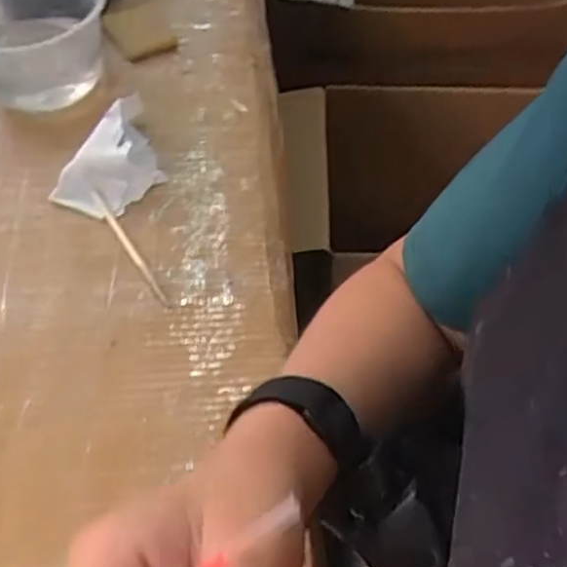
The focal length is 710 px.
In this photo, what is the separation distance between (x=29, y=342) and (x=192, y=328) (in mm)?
105

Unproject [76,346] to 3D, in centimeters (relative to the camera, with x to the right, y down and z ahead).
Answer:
(-13.4, 4.1, 46.0)

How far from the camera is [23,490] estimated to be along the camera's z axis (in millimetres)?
405

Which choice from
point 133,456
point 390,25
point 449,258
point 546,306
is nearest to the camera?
point 546,306

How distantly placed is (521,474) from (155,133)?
43.5cm

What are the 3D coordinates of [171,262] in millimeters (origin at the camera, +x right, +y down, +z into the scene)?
(-79, -15, 506)

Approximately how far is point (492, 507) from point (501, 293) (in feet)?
0.293

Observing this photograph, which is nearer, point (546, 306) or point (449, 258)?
point (546, 306)

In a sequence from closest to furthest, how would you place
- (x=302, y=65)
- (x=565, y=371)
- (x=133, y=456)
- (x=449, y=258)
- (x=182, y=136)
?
(x=565, y=371)
(x=449, y=258)
(x=133, y=456)
(x=182, y=136)
(x=302, y=65)

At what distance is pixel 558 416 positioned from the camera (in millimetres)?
224

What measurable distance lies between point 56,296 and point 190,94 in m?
0.239

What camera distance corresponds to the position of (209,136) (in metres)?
0.589

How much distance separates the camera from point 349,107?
1.056 m

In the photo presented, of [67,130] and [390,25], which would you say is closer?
[67,130]

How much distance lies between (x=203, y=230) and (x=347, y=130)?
0.609 meters

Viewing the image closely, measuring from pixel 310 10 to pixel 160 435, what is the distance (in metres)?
0.804

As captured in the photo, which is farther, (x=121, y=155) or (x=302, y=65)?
(x=302, y=65)

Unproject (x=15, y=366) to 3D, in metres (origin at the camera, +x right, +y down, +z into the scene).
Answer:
(-0.170, 0.053, 0.452)

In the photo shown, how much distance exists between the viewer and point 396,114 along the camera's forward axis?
42.91 inches

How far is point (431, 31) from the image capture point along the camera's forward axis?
106.3cm

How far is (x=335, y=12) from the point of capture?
41.72 inches

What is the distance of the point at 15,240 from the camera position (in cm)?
51.6

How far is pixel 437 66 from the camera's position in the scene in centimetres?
111.7
